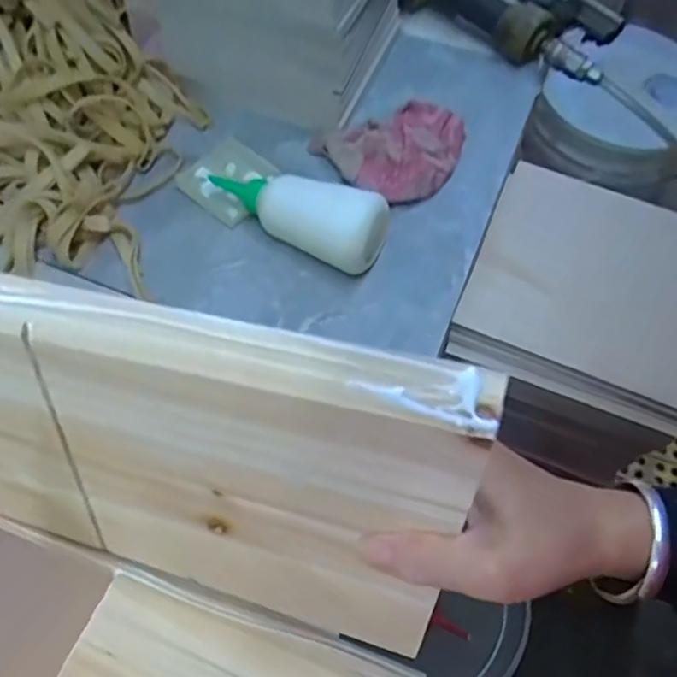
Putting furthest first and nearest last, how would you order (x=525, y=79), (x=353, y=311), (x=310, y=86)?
(x=525, y=79) > (x=310, y=86) > (x=353, y=311)

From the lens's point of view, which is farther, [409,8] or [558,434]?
[409,8]

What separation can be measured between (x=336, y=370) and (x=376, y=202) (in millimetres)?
273

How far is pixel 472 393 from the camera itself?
0.761ft

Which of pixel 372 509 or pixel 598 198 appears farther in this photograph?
pixel 598 198

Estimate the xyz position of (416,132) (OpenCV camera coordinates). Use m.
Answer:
(0.071, -0.186, 0.566)

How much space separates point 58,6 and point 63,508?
1.418 feet

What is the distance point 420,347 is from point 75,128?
37.4cm

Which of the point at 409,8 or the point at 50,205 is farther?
the point at 409,8

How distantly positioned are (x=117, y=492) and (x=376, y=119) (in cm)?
42.7

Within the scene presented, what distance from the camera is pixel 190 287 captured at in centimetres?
52.1

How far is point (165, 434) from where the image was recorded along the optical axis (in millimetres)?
292

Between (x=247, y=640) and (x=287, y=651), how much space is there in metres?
0.025

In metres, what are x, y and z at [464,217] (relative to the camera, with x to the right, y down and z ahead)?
(0.111, -0.106, 0.550)

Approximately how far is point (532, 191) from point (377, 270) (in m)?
0.197

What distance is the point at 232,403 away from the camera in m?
0.261

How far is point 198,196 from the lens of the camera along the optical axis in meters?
0.555

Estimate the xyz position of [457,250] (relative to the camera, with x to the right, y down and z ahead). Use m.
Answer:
(0.101, -0.075, 0.534)

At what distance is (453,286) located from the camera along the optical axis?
0.518 meters

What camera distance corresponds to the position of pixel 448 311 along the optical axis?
50.2 centimetres

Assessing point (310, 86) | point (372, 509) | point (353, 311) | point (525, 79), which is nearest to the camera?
point (372, 509)

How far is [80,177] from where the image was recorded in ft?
1.800

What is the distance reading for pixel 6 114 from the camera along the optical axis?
0.553 metres
